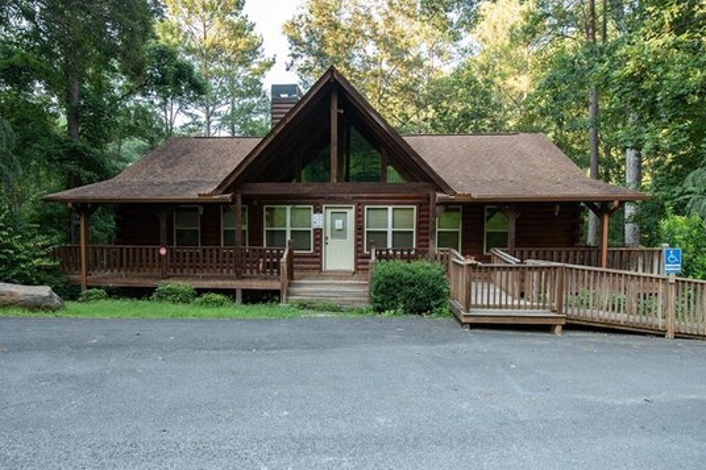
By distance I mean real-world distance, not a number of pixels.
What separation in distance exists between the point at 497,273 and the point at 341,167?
601 centimetres

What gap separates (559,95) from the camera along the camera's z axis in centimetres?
1767

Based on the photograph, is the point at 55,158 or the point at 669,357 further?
the point at 55,158

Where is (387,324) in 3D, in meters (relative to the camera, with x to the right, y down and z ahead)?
(0.70, 1.79, 8.82)

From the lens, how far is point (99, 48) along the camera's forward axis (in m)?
14.4

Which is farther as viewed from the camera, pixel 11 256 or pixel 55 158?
pixel 55 158

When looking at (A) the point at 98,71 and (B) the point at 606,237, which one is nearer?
(B) the point at 606,237

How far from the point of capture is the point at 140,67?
15143mm

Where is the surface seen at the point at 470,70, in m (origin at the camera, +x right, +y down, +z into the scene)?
(6.90, -9.65, 25.46)

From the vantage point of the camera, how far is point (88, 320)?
8.62m

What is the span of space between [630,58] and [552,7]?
8.75m

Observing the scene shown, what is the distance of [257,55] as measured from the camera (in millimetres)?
29923

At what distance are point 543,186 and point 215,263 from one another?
386 inches

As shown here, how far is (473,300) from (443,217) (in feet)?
17.8

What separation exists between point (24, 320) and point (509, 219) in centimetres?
1159

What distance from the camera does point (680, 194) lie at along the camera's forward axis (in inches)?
556

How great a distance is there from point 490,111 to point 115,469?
81.4 feet

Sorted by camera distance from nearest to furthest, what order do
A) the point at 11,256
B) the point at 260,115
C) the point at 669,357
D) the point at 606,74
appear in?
the point at 669,357, the point at 11,256, the point at 606,74, the point at 260,115

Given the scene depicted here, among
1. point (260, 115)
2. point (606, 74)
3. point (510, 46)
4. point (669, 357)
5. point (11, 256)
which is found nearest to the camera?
point (669, 357)

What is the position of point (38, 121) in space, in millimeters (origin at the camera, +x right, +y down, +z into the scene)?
(-12561, -4537, 17383)

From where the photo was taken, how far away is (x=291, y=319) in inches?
370

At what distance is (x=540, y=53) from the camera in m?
22.4

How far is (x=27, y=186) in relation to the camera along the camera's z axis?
13276 millimetres
